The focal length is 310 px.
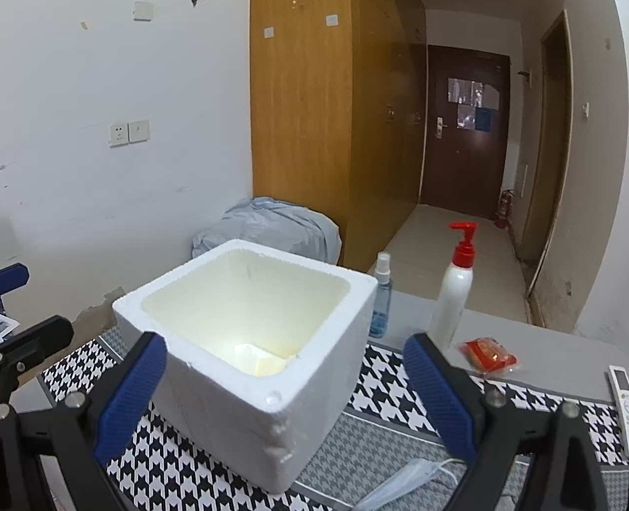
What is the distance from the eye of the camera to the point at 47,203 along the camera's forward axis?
0.718 meters

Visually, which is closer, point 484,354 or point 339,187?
point 484,354

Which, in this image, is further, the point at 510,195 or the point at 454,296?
the point at 510,195

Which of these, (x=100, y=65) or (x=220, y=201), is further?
(x=220, y=201)

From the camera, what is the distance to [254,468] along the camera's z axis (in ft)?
0.664

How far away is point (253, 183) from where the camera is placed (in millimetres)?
1702

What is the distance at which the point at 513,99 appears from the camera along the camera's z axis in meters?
2.629

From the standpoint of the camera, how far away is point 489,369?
1.140ft

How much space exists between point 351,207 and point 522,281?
5.387 feet

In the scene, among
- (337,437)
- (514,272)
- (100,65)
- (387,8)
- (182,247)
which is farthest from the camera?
(514,272)

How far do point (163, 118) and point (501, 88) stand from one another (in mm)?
3511

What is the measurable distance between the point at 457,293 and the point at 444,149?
11.620 ft

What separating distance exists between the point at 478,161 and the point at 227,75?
120.16 inches

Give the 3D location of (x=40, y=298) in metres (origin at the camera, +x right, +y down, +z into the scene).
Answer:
(-0.967, 0.161, 0.751)

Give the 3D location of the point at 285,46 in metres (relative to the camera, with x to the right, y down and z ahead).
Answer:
(-0.119, -1.045, 1.267)

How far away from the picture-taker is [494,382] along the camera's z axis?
0.348 meters

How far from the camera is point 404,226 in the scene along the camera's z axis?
2.999 metres

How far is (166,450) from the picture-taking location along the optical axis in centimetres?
24.9

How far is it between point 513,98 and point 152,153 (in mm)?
3649

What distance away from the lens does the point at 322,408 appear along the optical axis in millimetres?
227

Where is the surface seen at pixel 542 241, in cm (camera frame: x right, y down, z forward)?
(204.6, -11.2, 216.1)

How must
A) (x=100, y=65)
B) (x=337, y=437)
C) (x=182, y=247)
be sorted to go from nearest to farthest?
(x=337, y=437), (x=100, y=65), (x=182, y=247)

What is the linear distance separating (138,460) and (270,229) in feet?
4.013
